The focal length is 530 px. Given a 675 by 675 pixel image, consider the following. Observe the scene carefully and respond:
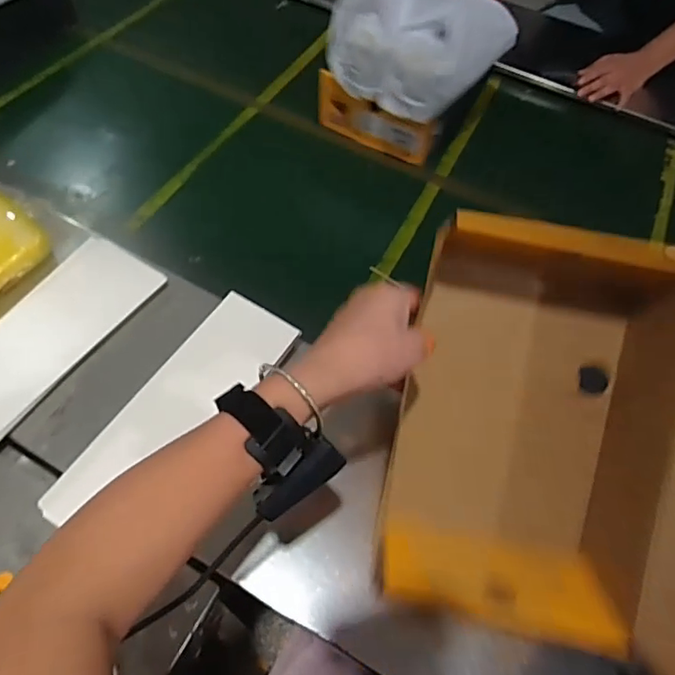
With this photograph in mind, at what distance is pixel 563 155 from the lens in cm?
104.9

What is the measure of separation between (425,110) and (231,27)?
0.578m

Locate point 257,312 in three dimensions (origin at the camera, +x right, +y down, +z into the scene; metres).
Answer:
(-0.097, -0.032, 0.635)

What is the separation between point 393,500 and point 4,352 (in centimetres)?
47.3

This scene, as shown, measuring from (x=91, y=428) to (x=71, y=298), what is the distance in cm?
16.8

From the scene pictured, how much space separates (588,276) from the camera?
2.029 ft

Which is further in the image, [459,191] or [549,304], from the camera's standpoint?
[459,191]

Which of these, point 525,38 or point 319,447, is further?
point 525,38

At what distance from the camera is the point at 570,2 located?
47.69 inches

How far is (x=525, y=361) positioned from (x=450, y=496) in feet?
0.526

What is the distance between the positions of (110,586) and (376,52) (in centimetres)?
72.2

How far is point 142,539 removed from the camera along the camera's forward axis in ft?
1.021

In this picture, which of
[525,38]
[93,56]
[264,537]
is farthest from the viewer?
[525,38]

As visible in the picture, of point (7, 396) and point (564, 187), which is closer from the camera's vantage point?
point (7, 396)

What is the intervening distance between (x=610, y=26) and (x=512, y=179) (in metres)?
0.400

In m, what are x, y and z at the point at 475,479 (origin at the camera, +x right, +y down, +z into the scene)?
(0.139, 0.143, 0.557)

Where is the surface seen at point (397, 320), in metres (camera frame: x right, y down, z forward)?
(0.045, -0.014, 0.404)

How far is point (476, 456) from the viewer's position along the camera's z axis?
556mm

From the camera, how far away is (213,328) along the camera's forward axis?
0.616m

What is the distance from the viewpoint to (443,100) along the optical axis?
0.792m

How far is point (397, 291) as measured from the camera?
1.342ft

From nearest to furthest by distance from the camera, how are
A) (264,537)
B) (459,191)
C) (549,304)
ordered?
1. (264,537)
2. (549,304)
3. (459,191)

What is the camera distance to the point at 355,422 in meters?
0.576
